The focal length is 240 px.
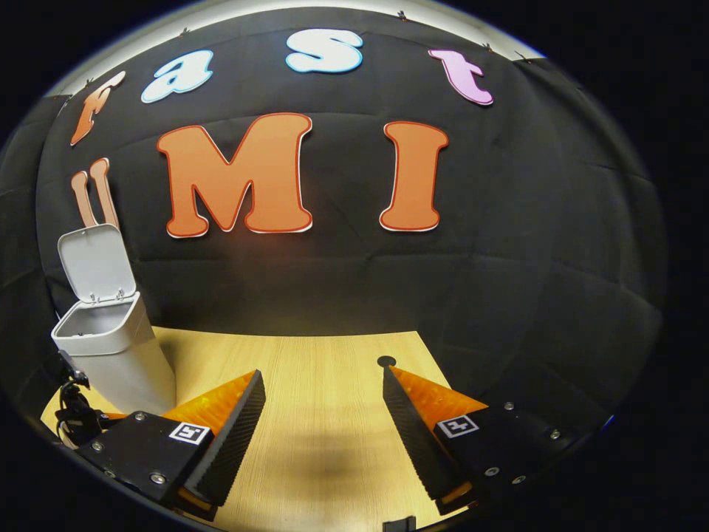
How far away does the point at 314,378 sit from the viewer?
0.507 m

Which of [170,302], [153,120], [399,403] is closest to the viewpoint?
[399,403]

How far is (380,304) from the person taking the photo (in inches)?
25.43

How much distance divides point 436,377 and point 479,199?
0.530 meters

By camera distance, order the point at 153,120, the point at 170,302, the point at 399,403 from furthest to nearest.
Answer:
the point at 170,302, the point at 153,120, the point at 399,403

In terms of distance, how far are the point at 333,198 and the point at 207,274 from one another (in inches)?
14.87

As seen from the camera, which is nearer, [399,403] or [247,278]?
[399,403]

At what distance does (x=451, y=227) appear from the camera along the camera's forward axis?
0.581 meters

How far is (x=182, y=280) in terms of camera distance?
0.513 metres

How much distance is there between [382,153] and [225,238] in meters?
0.422

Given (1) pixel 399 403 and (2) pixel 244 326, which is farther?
(2) pixel 244 326

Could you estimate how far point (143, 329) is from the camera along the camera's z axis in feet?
1.088

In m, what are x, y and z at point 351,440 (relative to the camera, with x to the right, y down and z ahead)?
(0.013, 0.383, 0.349)

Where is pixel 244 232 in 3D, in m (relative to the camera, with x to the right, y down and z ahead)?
(-0.245, -0.089, 0.493)

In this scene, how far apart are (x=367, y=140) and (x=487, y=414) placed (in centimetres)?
54.9

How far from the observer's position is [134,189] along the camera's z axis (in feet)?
1.240

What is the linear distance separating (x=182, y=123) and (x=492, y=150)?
0.799 m

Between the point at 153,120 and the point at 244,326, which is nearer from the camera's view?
the point at 153,120

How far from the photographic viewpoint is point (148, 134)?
0.328m

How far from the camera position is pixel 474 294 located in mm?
685

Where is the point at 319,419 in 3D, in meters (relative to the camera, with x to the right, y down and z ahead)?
(-0.057, 0.358, 0.394)

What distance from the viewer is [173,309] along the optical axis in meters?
0.547

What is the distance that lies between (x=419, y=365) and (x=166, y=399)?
0.631 m
